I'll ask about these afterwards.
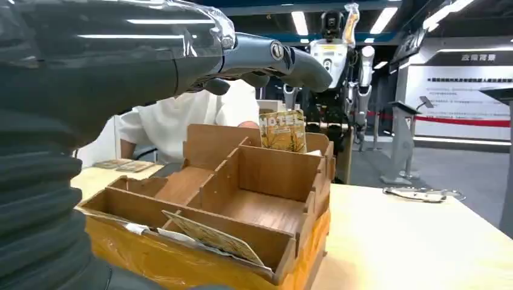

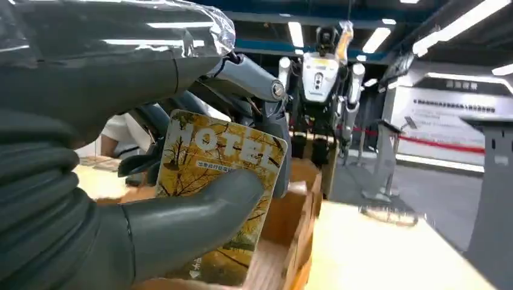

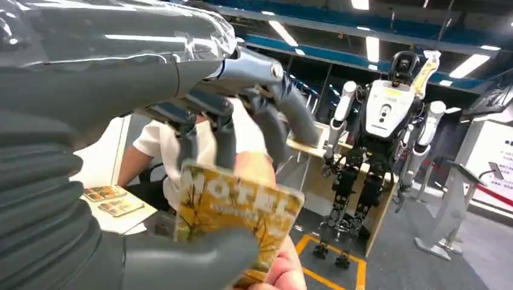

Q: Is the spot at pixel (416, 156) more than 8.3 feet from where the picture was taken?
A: No
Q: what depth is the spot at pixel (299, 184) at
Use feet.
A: 9.6 feet
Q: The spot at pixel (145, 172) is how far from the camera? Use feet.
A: 3.4 feet
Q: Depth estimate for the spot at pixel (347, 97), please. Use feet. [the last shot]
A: 6.4 feet
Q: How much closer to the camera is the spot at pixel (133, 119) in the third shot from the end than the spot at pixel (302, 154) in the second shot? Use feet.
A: 4.1 feet
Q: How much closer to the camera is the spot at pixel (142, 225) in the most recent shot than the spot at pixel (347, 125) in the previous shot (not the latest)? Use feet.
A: 5.1 feet
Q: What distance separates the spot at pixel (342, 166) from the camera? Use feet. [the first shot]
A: 8.2 feet
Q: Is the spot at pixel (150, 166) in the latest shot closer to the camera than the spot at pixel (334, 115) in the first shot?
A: Yes
